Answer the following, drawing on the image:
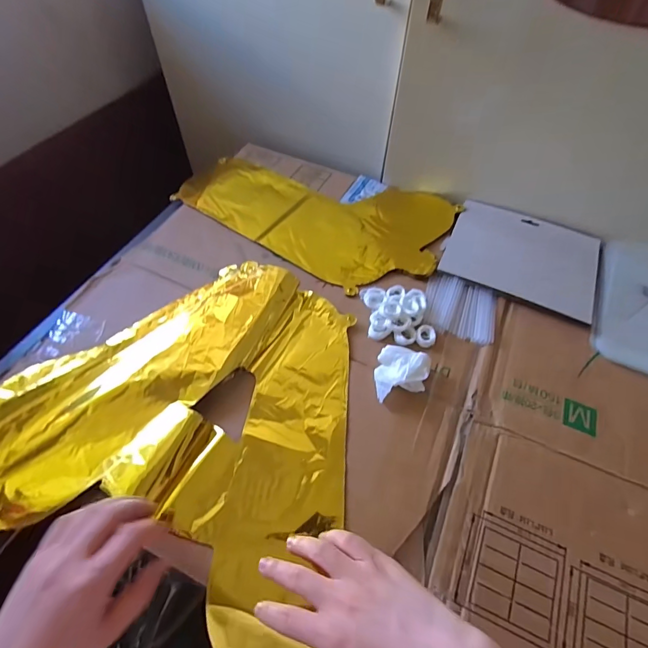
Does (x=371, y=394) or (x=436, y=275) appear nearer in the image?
(x=371, y=394)

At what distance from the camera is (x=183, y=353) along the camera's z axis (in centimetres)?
42.1

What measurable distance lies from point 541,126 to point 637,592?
0.62 m

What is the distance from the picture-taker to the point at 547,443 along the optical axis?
402 millimetres

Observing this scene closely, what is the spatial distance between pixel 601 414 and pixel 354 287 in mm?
310

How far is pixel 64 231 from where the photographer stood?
0.85 meters

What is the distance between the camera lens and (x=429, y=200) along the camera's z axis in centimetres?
61.2

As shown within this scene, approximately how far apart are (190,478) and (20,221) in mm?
726

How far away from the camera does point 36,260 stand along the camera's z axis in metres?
0.83

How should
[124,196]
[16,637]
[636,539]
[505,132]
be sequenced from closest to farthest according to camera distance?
[16,637] → [636,539] → [505,132] → [124,196]

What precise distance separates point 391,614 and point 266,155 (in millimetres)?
662

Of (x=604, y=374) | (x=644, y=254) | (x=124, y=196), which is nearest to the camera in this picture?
(x=604, y=374)

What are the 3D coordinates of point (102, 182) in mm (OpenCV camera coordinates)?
(-494, -315, 869)

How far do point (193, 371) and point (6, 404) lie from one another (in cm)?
18.7

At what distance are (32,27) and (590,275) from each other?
1.01m

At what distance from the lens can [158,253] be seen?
0.54 m

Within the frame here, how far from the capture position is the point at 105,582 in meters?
0.26

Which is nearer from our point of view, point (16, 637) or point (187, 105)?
point (16, 637)

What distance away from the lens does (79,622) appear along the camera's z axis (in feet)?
0.83

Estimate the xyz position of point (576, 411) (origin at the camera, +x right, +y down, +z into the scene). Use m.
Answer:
(0.274, 0.094, 0.422)

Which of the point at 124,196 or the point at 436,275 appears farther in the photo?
the point at 124,196

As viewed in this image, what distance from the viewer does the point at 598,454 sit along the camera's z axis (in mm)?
397

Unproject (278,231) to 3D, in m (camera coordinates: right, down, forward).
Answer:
(-0.065, -0.133, 0.558)
